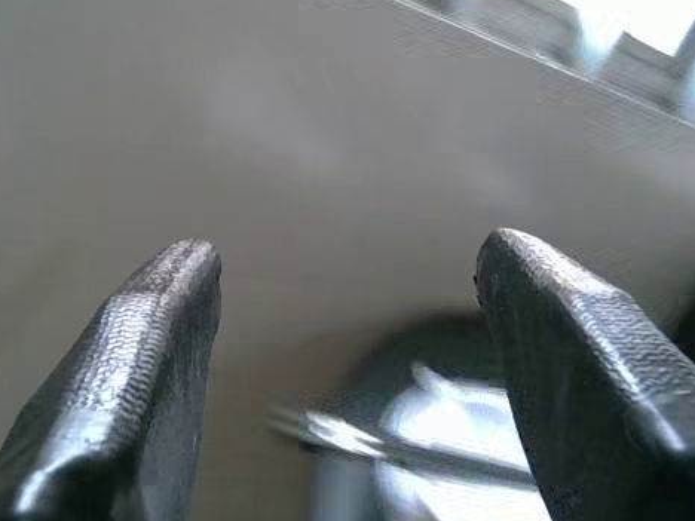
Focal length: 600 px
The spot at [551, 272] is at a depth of 8.3 centimeters.
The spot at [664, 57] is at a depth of 72.2 centimeters.
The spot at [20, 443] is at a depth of 5.7 centimeters.
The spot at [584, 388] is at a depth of 7.0 centimeters.
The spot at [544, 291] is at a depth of 8.0 centimeters.
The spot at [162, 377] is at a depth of 6.5 centimeters.
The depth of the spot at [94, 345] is 6.6 centimeters.
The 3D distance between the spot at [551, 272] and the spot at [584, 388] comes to 1.8 centimeters.
